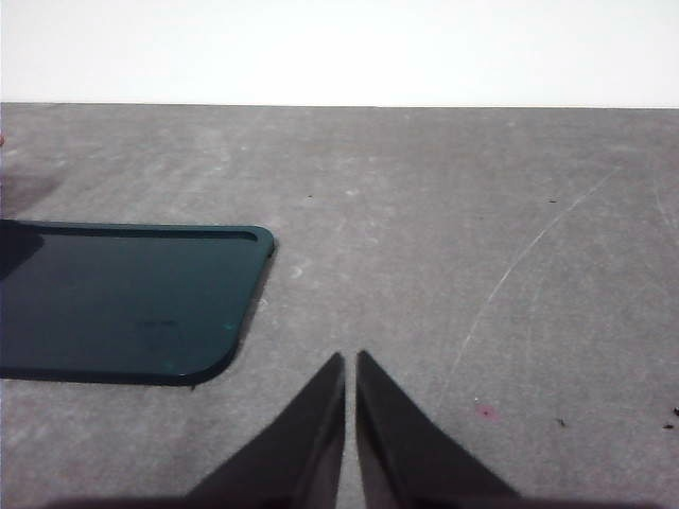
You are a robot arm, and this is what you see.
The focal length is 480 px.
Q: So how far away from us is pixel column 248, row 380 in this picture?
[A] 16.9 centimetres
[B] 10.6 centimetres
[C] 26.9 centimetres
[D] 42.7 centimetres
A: C
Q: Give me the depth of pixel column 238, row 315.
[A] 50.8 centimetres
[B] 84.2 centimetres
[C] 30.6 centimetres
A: C
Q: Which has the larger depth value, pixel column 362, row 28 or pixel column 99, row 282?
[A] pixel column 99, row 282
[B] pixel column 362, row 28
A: B
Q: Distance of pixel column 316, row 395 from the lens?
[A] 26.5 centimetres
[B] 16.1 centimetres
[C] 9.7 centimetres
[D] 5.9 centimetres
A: C
